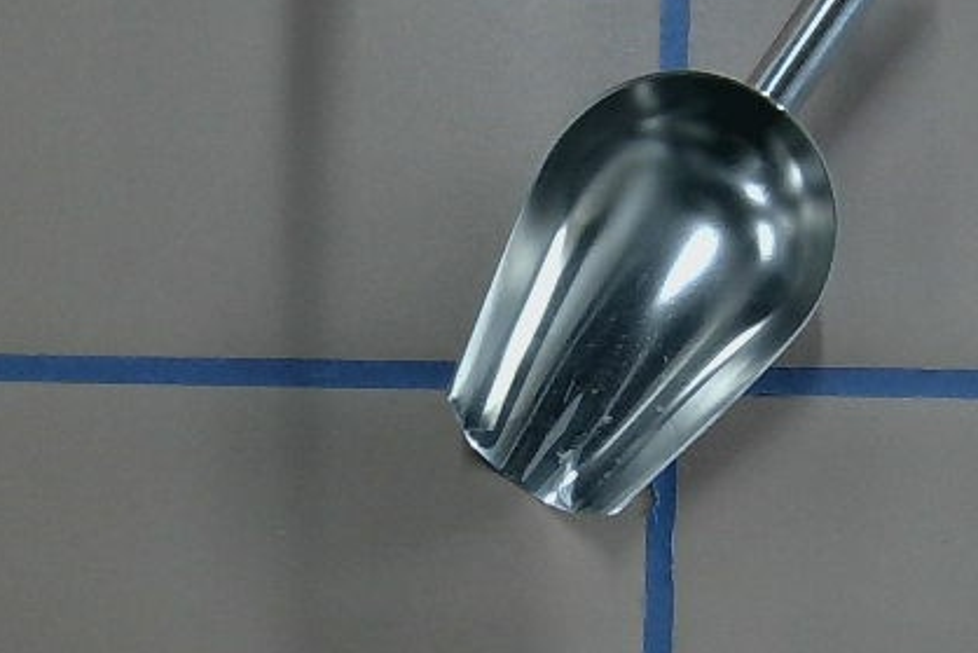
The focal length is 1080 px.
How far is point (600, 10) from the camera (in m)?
0.379
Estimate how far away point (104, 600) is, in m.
0.382
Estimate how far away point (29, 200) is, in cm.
39.0
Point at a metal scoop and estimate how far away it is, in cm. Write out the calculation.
Pixel: (644, 303)
Edge pixels: (581, 117), (836, 222)
Size in the image = √((836 - 581)² + (222 - 117)²) = 276 px
Physical size ≈ 8.5 cm
Distance = focal length · physical size / size in the image = 1080 · 8.5 / 276 = 33.3 cm
